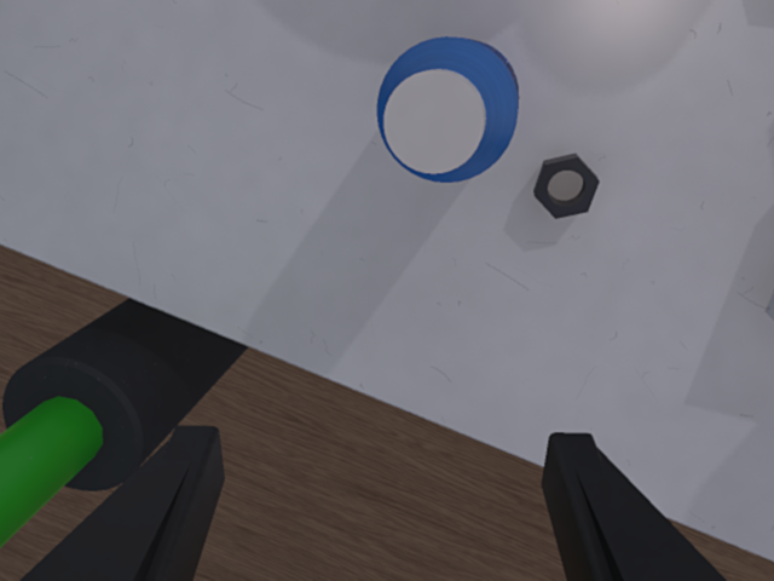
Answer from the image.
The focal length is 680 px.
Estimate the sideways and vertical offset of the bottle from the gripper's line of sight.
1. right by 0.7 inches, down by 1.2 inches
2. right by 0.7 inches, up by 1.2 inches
2. right by 0.7 inches, up by 1.2 inches
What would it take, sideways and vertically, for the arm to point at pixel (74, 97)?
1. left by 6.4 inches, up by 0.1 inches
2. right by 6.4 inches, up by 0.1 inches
1. left by 6.4 inches, up by 0.1 inches
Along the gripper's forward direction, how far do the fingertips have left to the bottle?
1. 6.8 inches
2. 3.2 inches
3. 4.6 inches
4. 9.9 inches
3. 4.6 inches
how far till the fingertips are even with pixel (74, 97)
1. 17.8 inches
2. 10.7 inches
2. 10.7 inches
